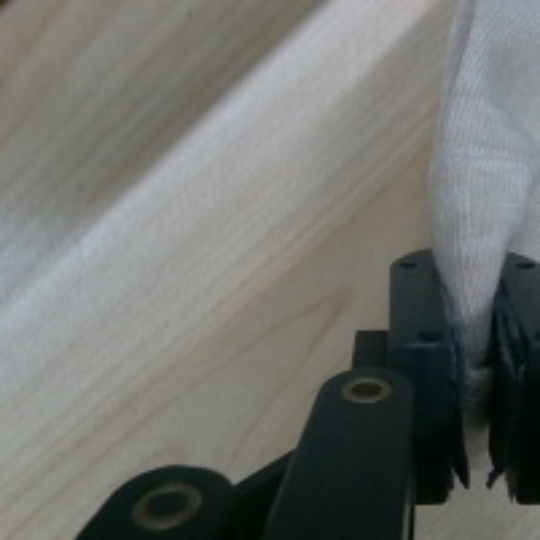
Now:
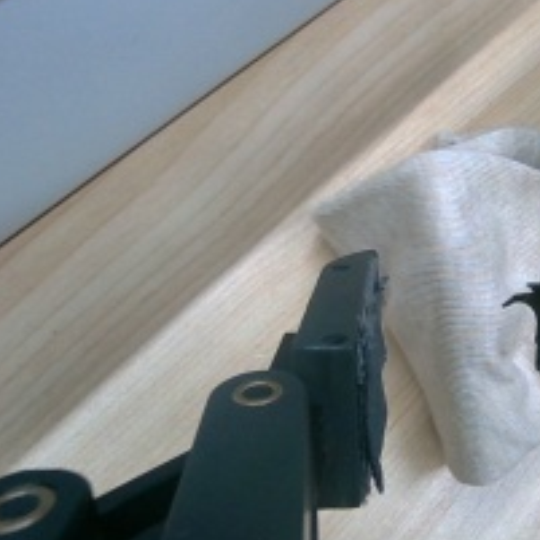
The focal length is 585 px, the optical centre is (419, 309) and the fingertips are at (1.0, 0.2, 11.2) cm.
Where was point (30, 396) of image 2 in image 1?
[169, 86]
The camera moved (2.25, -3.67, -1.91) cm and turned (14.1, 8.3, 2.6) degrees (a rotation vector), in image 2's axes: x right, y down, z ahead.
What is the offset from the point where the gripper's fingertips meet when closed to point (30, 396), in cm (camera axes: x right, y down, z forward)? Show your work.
Match in image 1: (169, 86)
Lens distortion: small
Corrected for the turn = (169, 86) rotated by (-14.1, -8.3, -2.6) degrees = (73, 243)
Disparity in y = 243 - 396 = -153 px
Pixels from centre = 243 - 309 = -66 px
Depth = (focal length * move down - pixels from centre * move ahead) / disparity = (585 * (-3.67) - (-66) * (-1.91)) / (-153) = (-2146.95 - 126.06) / (-153) = -2273.01 / (-153) = 14.9 cm
Right of the camera = (x - centre x) * depth / focal length = (30 - 419) * 14.9 / 585 = -9.9 cm
Down from the camera = (y - centre y) * depth / focal length = (396 - 309) * 14.9 / 585 = 2.2 cm
From the fingertips = (right, down, depth) - fingertips = (-9.9, 2.2, 14.9) - (1.0, 0.2, 11.2) = (-10.9, 2.0, 3.7) cm
Between the fingers? no
